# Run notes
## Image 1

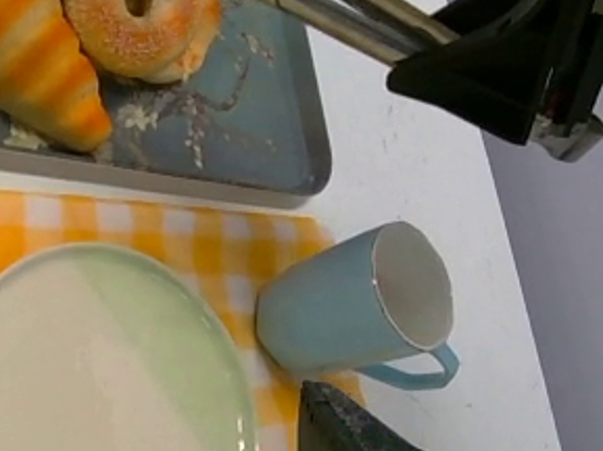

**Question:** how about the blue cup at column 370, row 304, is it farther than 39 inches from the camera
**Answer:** no

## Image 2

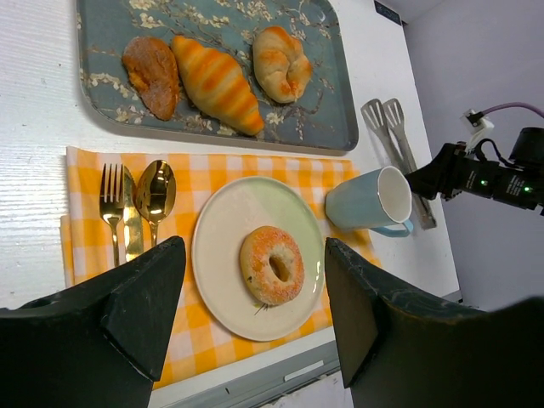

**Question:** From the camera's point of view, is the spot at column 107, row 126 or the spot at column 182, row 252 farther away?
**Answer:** spot at column 107, row 126

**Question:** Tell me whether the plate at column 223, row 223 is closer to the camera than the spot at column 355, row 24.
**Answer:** yes

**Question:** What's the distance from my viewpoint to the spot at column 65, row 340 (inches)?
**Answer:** 2.4

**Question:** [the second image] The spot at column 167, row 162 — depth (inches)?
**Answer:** 14.3

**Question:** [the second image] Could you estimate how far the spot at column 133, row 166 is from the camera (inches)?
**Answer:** 14.4

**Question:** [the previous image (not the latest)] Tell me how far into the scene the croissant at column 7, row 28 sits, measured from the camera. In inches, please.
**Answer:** 16.7

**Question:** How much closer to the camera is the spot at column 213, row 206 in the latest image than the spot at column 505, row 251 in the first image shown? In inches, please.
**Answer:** 18.6

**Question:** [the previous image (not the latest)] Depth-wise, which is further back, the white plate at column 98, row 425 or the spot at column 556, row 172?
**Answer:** spot at column 556, row 172

